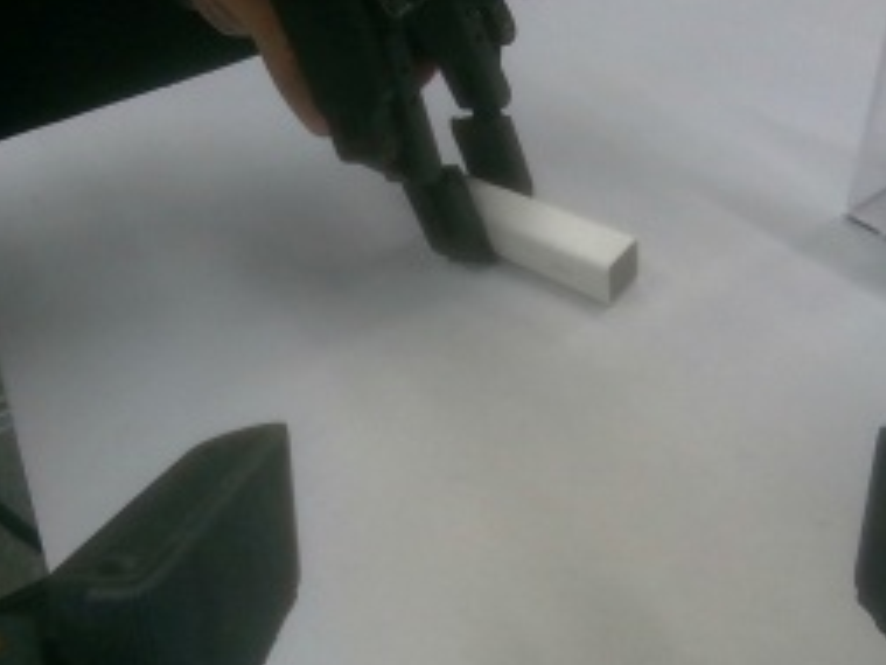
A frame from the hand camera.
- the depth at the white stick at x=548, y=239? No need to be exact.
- That's 27 cm.
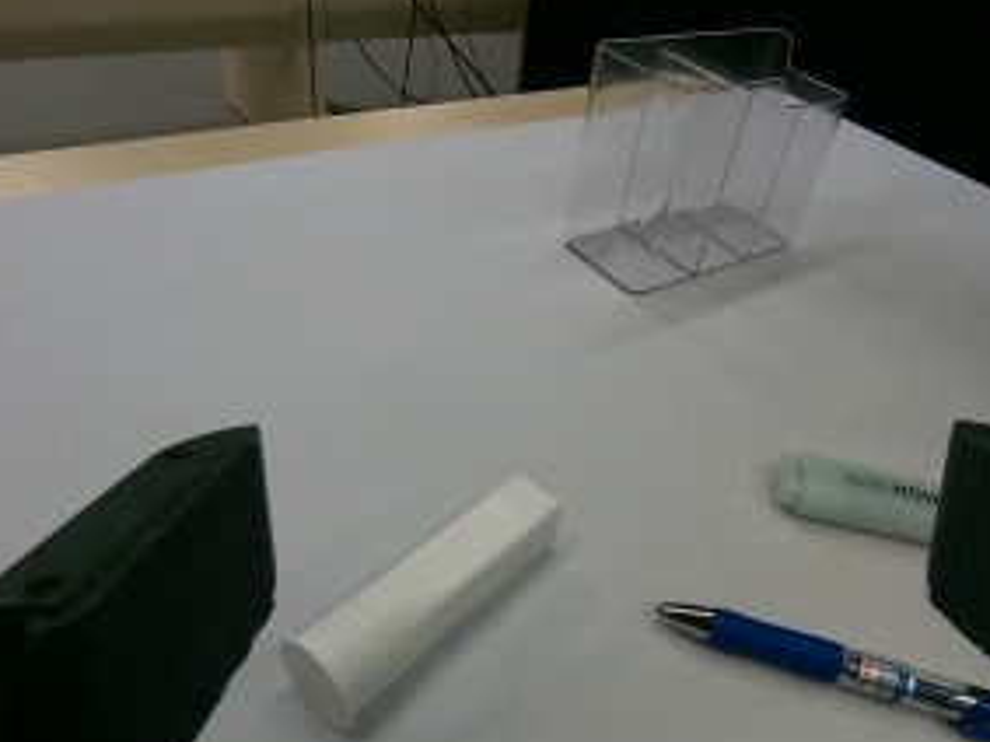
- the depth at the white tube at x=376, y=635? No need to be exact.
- That's 19 cm.
